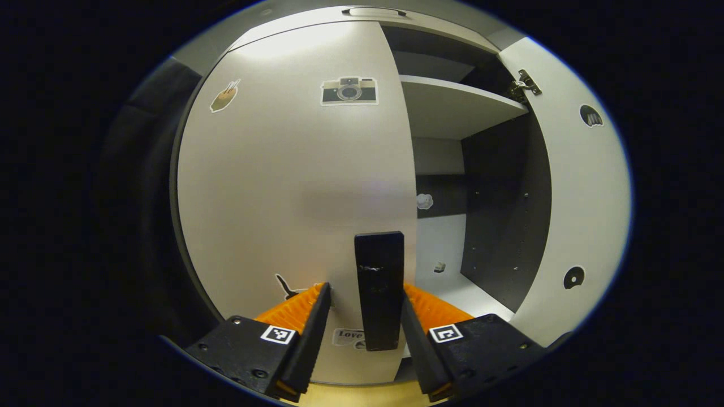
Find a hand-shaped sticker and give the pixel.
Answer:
[224,95]

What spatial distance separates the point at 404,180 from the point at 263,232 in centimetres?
12.4

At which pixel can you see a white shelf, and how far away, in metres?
(452, 105), 0.214 metres

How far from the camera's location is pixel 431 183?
1.420 ft

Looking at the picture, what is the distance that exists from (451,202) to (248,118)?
471 mm

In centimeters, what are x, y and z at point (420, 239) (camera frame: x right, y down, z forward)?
(15.4, 10.1, 45.5)

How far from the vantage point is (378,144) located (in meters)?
0.130

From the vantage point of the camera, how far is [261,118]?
12.3cm

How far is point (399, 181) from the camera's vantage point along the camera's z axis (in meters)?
0.134

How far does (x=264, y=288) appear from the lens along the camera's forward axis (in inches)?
5.48

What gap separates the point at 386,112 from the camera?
128mm

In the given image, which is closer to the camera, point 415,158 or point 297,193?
point 297,193

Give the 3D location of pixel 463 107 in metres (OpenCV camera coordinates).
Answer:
(0.161, -0.179, 0.214)

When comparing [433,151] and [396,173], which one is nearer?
[396,173]

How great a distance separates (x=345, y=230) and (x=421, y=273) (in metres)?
0.429

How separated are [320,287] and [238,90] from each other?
9.20 inches

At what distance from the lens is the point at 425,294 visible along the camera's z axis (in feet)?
0.362

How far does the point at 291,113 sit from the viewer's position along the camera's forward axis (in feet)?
0.407
